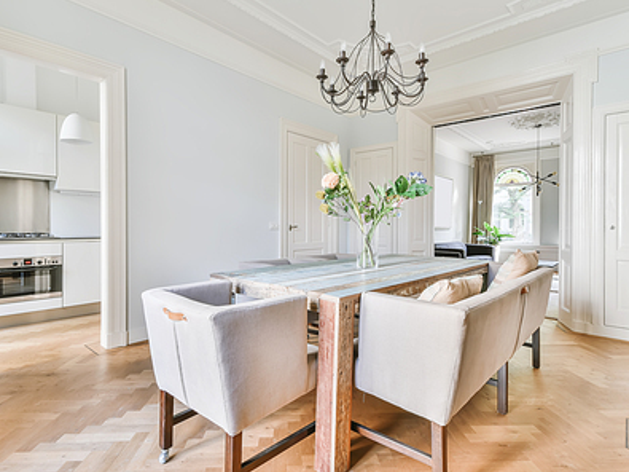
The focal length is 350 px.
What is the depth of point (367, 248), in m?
2.223
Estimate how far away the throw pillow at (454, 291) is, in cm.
135.7
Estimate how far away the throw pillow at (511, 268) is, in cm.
191.6
